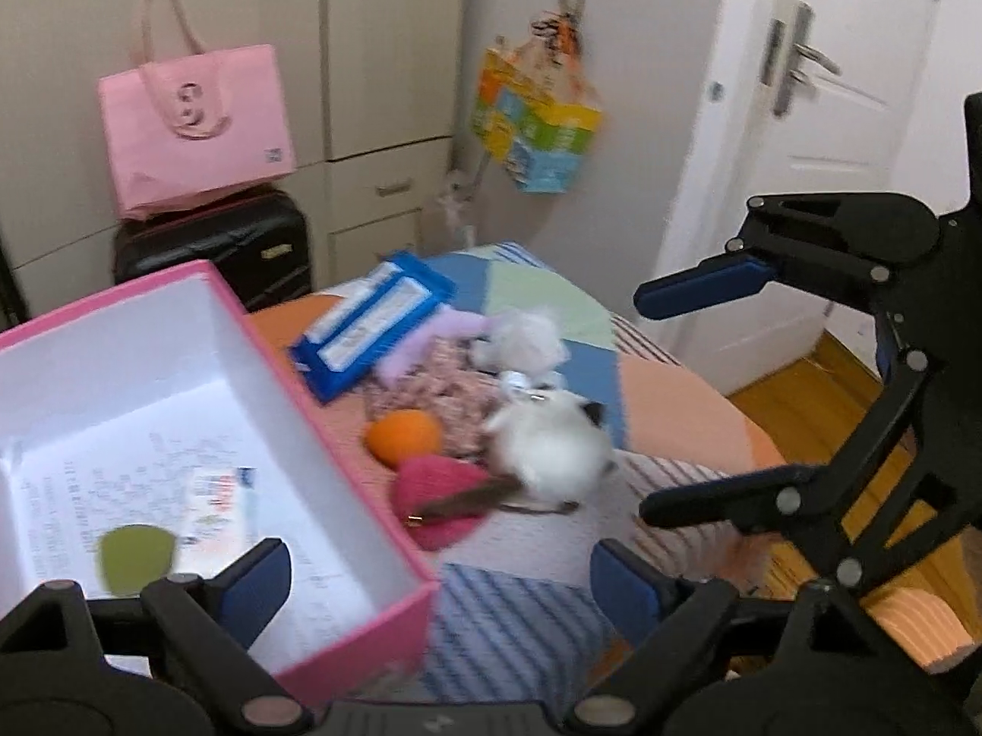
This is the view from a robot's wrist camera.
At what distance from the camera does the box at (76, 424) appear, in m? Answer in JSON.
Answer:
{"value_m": 0.372}
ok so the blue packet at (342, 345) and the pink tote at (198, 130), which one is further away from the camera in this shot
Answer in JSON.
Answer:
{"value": "pink tote"}
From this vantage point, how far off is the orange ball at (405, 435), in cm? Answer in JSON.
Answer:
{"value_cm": 37.0}
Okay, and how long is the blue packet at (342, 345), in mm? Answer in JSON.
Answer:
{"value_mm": 132}
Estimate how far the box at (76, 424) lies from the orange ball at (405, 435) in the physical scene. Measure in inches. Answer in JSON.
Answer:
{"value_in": 10.0}
